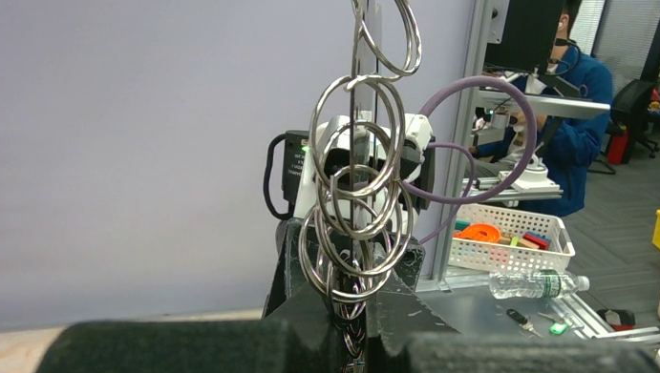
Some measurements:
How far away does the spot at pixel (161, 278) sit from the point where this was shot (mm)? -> The spot at pixel (161, 278) appears at a camera distance of 853 mm.
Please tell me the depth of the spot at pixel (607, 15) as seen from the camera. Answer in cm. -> The spot at pixel (607, 15) sits 406.6 cm from the camera.
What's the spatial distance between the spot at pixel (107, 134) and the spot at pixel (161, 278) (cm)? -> The distance of the spot at pixel (107, 134) from the spot at pixel (161, 278) is about 30.4 cm.
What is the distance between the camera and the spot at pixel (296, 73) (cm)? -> The estimated depth of the spot at pixel (296, 73) from the camera is 74.1 cm.
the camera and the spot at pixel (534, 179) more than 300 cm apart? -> No
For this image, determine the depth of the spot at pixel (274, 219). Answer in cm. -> The depth of the spot at pixel (274, 219) is 84.4 cm.
